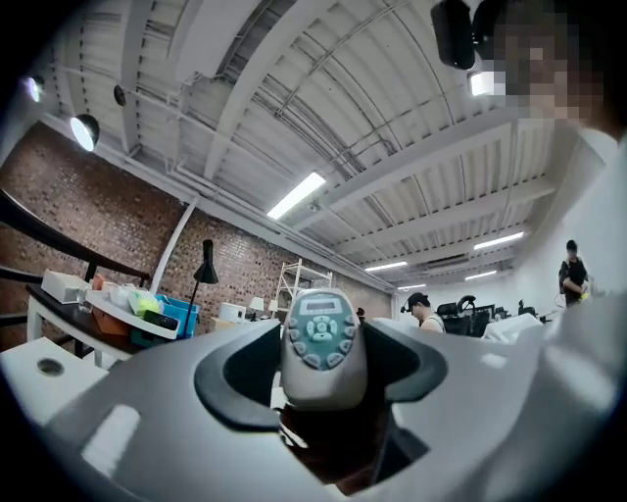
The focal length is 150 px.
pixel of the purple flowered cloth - Not in this picture.
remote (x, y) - (320, 337)
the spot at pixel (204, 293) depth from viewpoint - 2.0 m.
